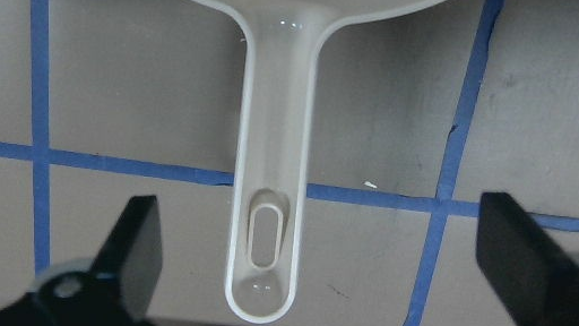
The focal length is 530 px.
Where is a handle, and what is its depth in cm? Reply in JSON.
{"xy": [286, 36], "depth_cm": 21.7}
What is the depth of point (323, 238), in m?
0.323
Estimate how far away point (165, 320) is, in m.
0.344
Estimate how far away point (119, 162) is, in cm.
31.1
